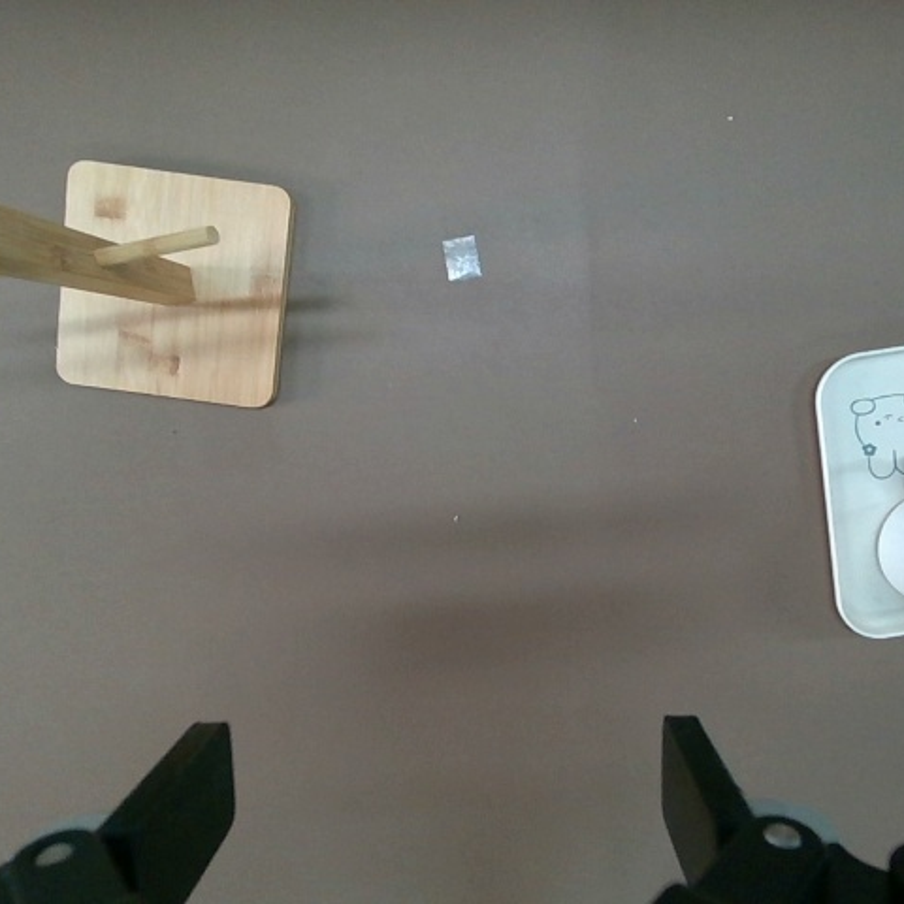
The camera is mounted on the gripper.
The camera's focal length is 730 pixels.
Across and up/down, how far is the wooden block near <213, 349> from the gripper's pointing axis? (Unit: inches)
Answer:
7.8 left, 4.3 up
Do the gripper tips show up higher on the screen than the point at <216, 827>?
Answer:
yes
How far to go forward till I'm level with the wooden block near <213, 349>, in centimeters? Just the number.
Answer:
37.9
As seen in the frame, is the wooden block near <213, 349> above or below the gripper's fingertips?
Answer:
above
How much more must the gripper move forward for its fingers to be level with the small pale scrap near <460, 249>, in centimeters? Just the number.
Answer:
38.2
